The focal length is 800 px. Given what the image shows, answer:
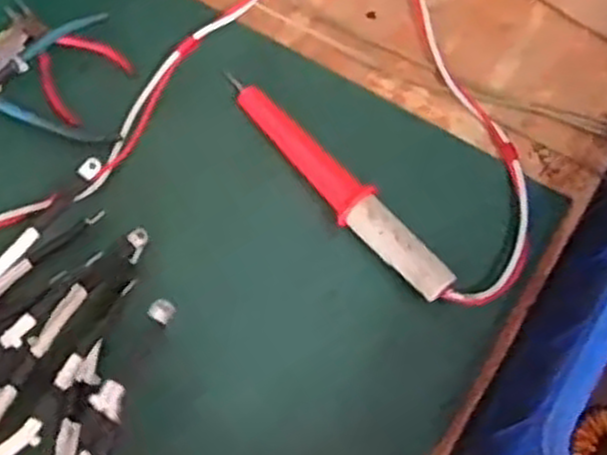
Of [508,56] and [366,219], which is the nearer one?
[366,219]

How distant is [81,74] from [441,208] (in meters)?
0.335

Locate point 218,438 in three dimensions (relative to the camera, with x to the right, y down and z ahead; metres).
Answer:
(-0.067, 0.166, 0.619)

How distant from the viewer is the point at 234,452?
0.618 meters

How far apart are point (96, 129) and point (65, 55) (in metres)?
0.079

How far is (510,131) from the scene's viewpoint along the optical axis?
29.04 inches

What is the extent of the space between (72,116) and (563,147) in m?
0.431

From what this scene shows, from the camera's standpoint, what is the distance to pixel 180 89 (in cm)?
71.4

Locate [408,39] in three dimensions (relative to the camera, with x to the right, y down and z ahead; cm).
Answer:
(9.5, -17.1, 76.2)

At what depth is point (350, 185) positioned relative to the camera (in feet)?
2.240

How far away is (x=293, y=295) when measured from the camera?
0.668 metres

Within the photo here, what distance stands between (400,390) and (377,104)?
0.836 feet

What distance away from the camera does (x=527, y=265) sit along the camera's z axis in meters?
0.691

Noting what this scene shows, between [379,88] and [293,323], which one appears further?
[379,88]

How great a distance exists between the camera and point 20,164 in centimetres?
67.0

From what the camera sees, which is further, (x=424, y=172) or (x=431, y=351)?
(x=424, y=172)

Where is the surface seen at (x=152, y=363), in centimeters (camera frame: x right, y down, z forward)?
(-12.0, 10.9, 62.7)

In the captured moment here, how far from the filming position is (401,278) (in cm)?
66.3

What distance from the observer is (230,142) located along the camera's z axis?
0.710m

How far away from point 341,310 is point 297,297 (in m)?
0.038

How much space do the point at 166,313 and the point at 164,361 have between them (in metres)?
0.054
